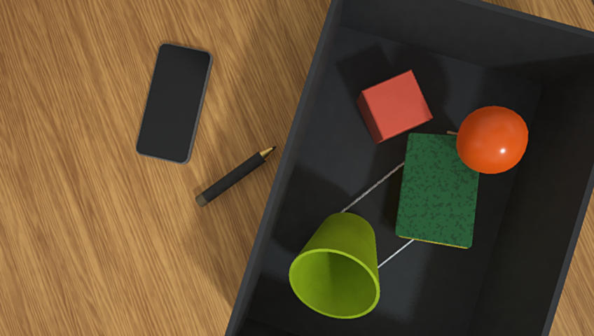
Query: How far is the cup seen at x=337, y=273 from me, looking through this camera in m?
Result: Roughly 0.401 metres.
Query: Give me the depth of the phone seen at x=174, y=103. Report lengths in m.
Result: Close to 0.445 metres.
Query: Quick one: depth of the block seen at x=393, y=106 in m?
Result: Approximately 0.380 metres.
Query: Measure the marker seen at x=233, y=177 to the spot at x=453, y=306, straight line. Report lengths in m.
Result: Approximately 0.297 metres.
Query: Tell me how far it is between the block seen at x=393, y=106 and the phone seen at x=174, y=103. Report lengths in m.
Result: Approximately 0.258 metres.
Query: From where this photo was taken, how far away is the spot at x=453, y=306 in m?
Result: That's 0.424 metres.
